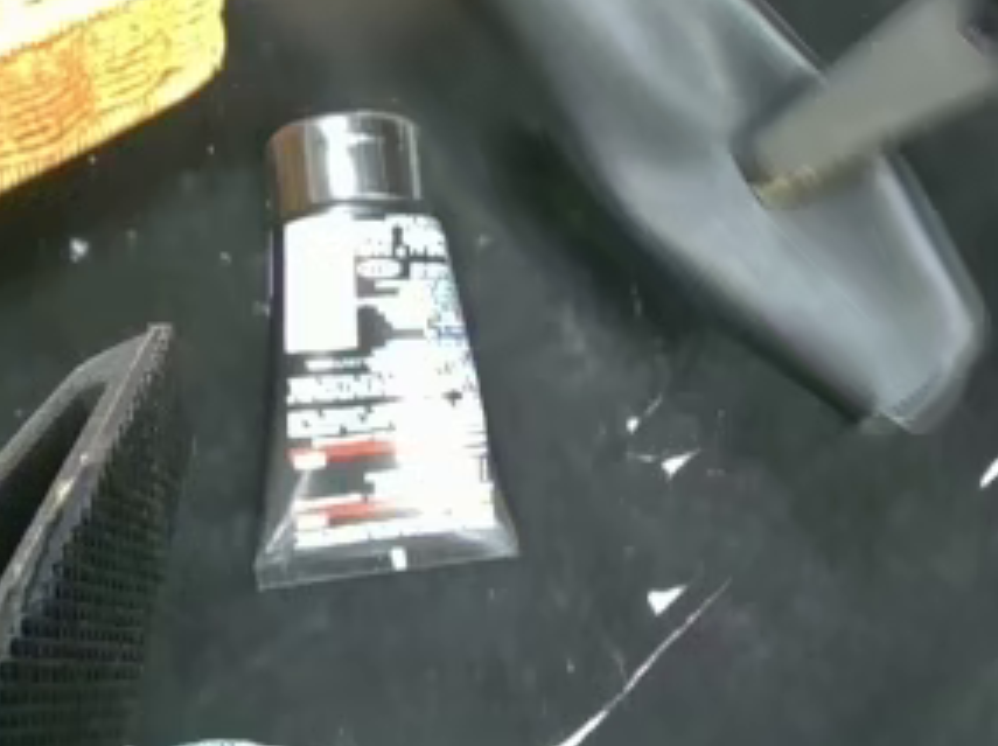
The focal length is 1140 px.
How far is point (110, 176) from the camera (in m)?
0.339
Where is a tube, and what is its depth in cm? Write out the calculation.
Location: (383, 499)
Edges: (330, 118), (388, 570)
Size in pixels = √((388 − 330)² + (570 − 118)²) = 456 px
Real size ≈ 12.7 cm
Distance from the camera = focal length × real size / size in pixels = 1140 × 12.7 / 456 = 31.8 cm
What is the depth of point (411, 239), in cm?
31.7
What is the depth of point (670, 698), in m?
0.333
